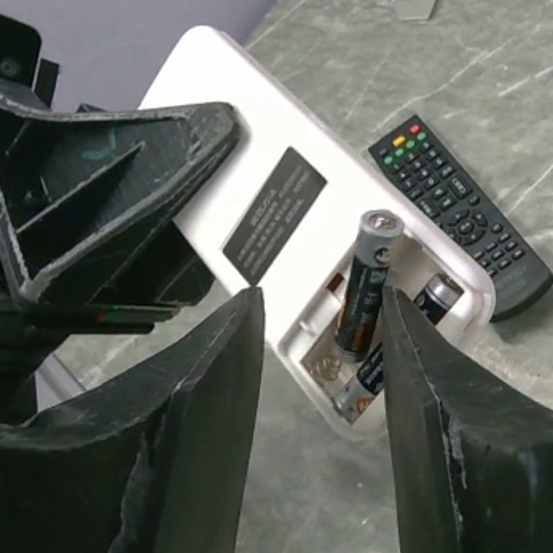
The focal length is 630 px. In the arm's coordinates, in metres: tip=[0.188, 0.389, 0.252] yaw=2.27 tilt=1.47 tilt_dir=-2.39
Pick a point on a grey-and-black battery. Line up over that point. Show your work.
Grey-and-black battery: at (383, 228)
Spot straight below the gripper: (339, 318)
Offset right in the picture ≈ 0.023 m
Offset up in the picture ≈ 0.007 m
Picture right, in the arm's axes = (cos(yaw), sin(yaw)) = (cos(2.27), sin(2.27)) = (-0.644, 0.765)
Picture up, in the arm's axes = (-sin(yaw), cos(yaw)) = (-0.765, -0.644)
Move = offset right * picture right + offset up * picture up = 0.023 * (-0.644, 0.765) + 0.007 * (-0.765, -0.644) = (-0.020, 0.013) m
New position = tip + move = (0.188, 0.389) + (-0.020, 0.013) = (0.168, 0.402) m
Distance to move = sqrt((-0.020)^2 + 0.013^2) = 0.024 m
Lined up before moving (within 0.02 m)? 0.024 >= 0.02, so no
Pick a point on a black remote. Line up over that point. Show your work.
Black remote: at (411, 156)
Spot straight below the gripper: (339, 318)
Offset right in the picture ≈ -0.058 m (measured in the arm's xy plane; from this camera angle, the point appears right of the landing spot)
Offset up in the picture ≈ 0.226 m
Picture right, in the arm's axes = (cos(yaw), sin(yaw)) = (cos(2.27), sin(2.27)) = (-0.644, 0.765)
Picture up, in the arm's axes = (-sin(yaw), cos(yaw)) = (-0.765, -0.644)
Move = offset right * picture right + offset up * picture up = -0.058 * (-0.644, 0.765) + 0.226 * (-0.765, -0.644) = (-0.136, -0.190) m
New position = tip + move = (0.188, 0.389) + (-0.136, -0.190) = (0.052, 0.199) m
Distance to move = sqrt((-0.136)^2 + (-0.190)^2) = 0.234 m
Lined up before moving (within 0.02 m)? 0.234 >= 0.02, so no
